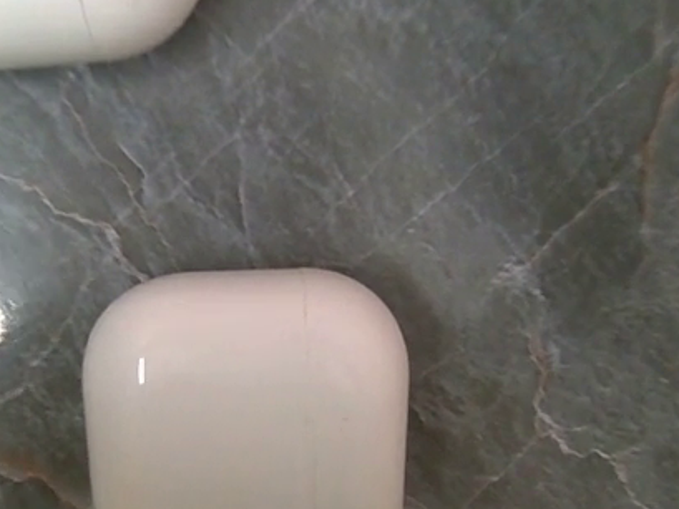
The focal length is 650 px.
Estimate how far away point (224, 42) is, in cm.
9.0
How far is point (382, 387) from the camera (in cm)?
8.5
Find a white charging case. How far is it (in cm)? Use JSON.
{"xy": [246, 390], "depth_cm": 8.6}
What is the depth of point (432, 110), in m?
0.093
